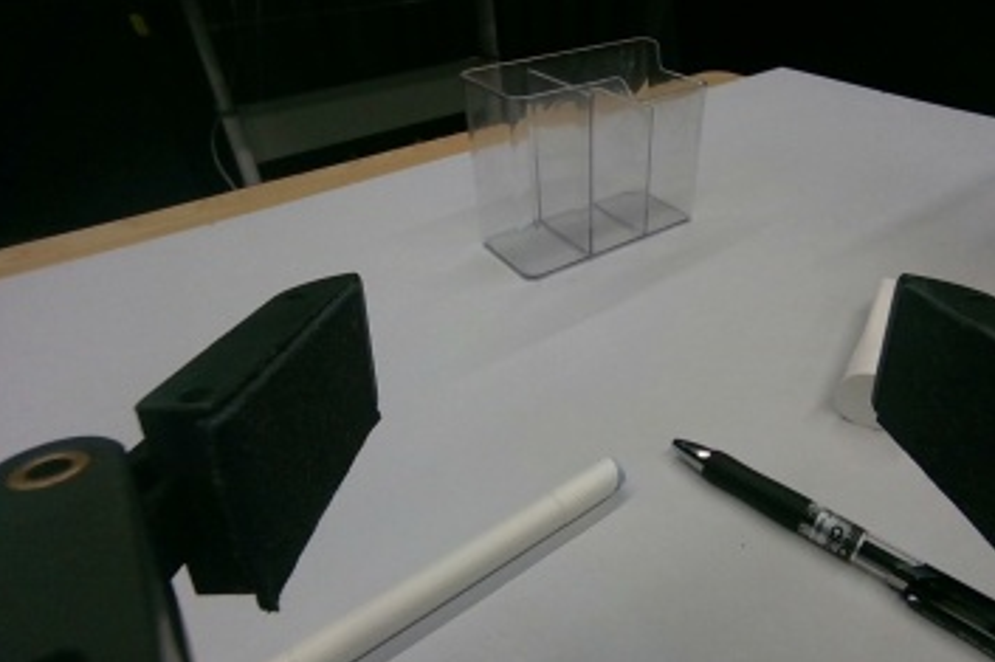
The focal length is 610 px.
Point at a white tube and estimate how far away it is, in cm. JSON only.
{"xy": [353, 635], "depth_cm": 17.8}
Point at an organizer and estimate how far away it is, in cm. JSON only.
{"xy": [584, 116], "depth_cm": 30.8}
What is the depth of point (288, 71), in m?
1.621
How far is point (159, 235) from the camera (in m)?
0.439
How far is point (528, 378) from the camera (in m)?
0.279
